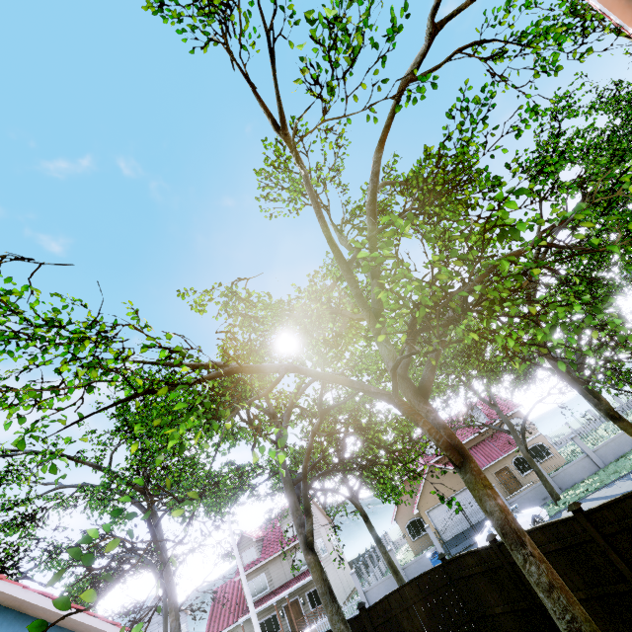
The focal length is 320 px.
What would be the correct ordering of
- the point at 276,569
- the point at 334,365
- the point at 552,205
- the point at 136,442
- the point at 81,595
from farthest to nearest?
the point at 276,569 → the point at 334,365 → the point at 552,205 → the point at 136,442 → the point at 81,595

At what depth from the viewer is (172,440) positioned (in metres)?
3.65

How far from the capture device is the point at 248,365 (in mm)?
6148

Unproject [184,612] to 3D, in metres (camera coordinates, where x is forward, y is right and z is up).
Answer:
(39.81, -16.61, -37.39)

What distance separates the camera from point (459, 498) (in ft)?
92.4

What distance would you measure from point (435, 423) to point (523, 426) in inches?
863

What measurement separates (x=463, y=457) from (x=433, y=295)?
365cm

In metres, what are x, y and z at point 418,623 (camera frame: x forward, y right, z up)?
(10.46, 3.38, -10.18)

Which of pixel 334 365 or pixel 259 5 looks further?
pixel 334 365

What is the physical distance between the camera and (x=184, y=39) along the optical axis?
6.14 meters

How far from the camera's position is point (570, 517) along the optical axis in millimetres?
7891

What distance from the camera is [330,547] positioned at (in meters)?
32.7

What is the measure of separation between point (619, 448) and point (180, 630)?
35.3 meters

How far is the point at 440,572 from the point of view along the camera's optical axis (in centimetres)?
1089

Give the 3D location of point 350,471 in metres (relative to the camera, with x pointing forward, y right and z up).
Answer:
(12.73, 1.37, -6.27)

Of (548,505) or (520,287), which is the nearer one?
(520,287)

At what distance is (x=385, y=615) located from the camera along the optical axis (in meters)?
10.8

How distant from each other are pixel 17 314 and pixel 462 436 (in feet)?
130

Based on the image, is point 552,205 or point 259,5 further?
point 552,205

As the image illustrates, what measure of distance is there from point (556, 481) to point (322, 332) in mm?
25054

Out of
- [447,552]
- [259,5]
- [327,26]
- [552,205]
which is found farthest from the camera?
[447,552]

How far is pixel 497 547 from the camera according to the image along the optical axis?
9375mm

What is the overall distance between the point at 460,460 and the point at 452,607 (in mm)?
7933
